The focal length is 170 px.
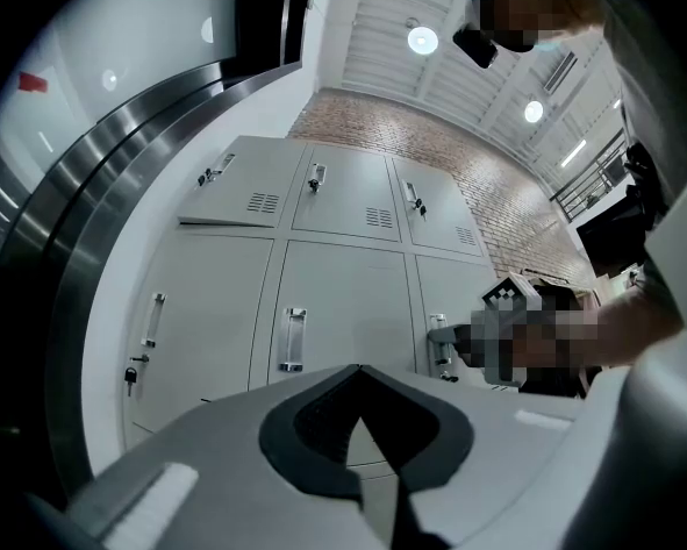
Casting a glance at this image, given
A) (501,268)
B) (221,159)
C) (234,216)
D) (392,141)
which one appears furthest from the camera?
(392,141)

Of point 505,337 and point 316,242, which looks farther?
point 316,242

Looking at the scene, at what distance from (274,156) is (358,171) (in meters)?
0.27

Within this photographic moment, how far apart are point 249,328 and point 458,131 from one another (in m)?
4.41

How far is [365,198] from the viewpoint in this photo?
1.504 ft

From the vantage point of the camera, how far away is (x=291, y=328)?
0.950 feet

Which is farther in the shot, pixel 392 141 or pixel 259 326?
pixel 392 141

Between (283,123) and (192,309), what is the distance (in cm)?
158.8

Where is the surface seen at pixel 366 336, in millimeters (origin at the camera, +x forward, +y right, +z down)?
(303, 41, 111)

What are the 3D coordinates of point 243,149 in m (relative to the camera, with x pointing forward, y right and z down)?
(0.468, -0.335, -0.415)

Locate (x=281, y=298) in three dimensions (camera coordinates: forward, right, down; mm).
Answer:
(309, -112, 42)

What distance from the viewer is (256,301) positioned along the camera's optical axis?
11.74 inches

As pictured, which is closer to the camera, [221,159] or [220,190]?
[220,190]

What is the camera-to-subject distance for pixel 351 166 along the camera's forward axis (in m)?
0.52

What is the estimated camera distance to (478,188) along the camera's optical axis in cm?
153.0

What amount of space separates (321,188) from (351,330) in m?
0.37

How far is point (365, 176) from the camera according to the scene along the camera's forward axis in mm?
505

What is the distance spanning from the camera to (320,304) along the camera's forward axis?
0.32 meters

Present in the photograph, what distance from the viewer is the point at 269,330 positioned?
0.922 ft

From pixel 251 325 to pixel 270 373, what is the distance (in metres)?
0.09

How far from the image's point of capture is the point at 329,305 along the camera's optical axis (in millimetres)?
318

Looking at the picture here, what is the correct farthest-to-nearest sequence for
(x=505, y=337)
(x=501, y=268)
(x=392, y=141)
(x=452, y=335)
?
(x=392, y=141) > (x=501, y=268) > (x=452, y=335) > (x=505, y=337)

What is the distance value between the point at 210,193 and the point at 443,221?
659mm
